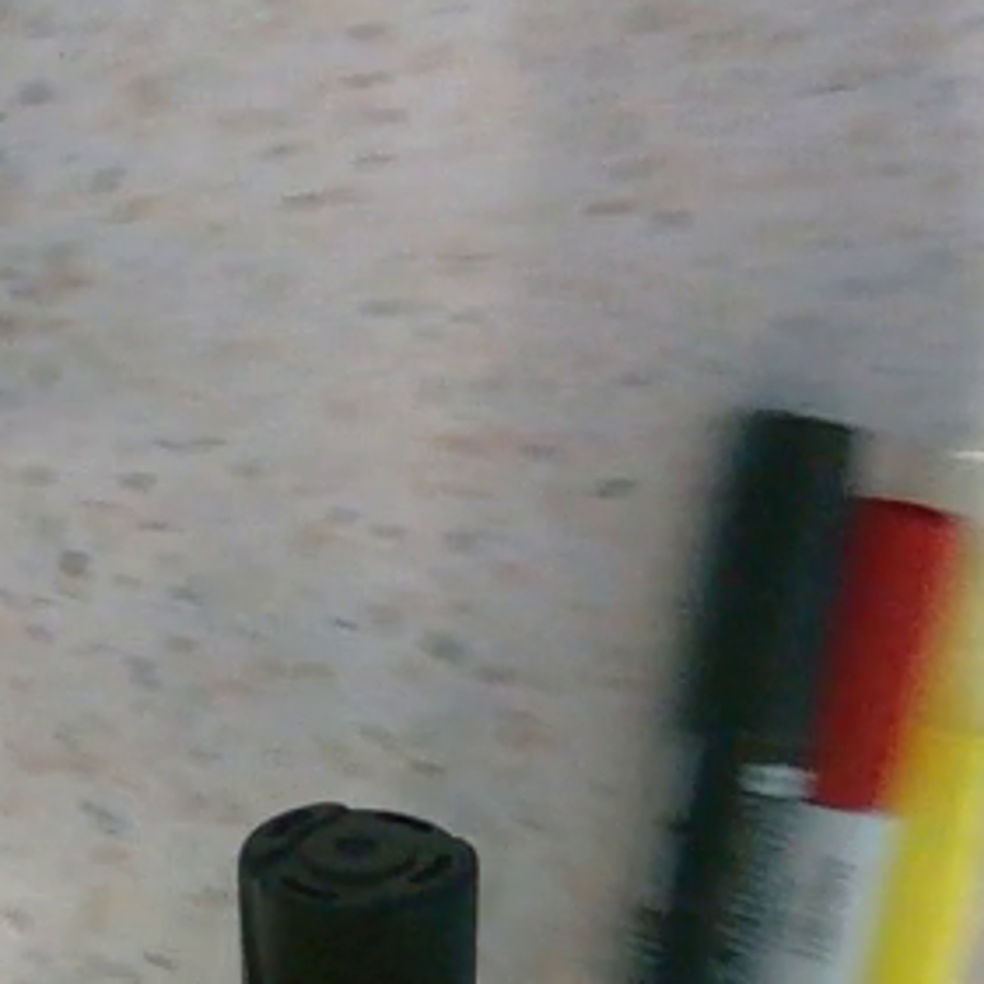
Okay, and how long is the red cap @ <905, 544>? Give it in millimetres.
About 38 mm
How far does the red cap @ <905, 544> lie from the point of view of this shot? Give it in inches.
About 6.4 in
